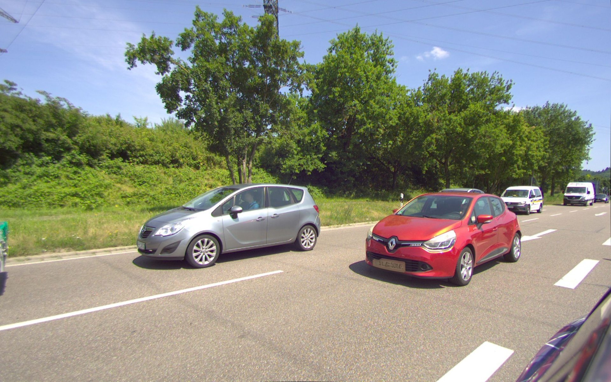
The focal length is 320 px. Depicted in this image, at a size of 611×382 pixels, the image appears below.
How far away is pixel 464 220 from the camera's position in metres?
5.23

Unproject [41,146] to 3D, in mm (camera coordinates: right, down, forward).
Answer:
(-13270, -1997, 16153)

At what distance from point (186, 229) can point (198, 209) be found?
0.60 metres

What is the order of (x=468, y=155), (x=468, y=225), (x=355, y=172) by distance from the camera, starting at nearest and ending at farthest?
(x=468, y=225), (x=468, y=155), (x=355, y=172)

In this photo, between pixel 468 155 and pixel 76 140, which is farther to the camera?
pixel 468 155

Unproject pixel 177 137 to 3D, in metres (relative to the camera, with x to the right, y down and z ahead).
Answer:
(-9.23, -3.54, 23.48)

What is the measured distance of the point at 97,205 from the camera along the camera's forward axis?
44.6 ft

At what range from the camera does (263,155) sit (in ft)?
89.7

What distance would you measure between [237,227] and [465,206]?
4518 millimetres

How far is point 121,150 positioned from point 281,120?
12.0 m

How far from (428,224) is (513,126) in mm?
31867

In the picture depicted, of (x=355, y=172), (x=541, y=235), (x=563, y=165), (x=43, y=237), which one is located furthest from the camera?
(x=563, y=165)

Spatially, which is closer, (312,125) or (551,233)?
(551,233)

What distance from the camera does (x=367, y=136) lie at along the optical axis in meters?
28.3

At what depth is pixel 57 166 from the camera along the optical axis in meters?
16.5

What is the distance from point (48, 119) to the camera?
15.9 m

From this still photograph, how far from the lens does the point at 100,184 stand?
15.9m

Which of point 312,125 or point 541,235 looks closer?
point 541,235

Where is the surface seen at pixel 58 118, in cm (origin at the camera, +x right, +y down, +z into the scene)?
(-1279, -348, 1662)

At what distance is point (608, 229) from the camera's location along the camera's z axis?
1204 centimetres

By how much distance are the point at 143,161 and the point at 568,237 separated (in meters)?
22.0

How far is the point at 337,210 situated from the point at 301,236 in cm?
639

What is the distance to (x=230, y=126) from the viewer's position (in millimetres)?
11853
